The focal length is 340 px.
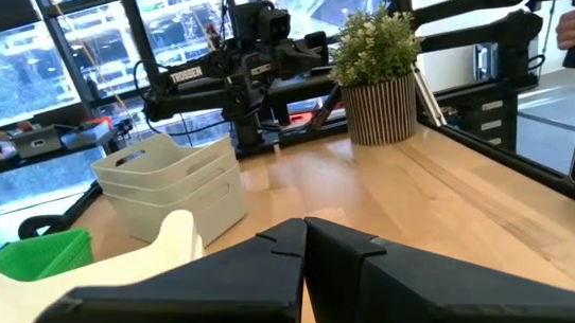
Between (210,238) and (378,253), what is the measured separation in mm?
469

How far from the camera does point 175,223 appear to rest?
0.320 m

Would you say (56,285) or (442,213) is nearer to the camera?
(56,285)

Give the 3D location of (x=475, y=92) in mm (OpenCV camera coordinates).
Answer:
(523, -192, 981)

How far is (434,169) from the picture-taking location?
0.571m

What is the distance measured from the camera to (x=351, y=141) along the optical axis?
80.3cm

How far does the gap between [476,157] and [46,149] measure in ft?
8.117

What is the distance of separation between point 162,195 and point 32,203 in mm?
3165

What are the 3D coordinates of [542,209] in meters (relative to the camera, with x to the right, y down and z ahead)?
(0.299, 0.056, 0.411)

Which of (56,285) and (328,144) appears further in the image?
(328,144)

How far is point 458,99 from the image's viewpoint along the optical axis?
3.218ft

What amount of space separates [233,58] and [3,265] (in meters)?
0.475

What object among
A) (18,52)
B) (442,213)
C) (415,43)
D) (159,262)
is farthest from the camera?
(18,52)

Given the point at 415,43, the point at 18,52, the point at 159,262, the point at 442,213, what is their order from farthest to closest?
the point at 18,52 > the point at 415,43 > the point at 442,213 > the point at 159,262

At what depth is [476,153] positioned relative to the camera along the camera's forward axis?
603 mm

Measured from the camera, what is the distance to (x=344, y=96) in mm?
770

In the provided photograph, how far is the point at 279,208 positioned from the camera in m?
0.563

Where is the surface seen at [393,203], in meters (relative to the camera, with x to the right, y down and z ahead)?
(0.150, 0.061, 0.495)

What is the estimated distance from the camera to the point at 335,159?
0.722 meters

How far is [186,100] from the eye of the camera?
0.651m

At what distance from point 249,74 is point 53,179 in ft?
9.659

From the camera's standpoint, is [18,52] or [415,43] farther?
[18,52]

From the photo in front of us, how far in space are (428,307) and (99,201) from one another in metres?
0.914
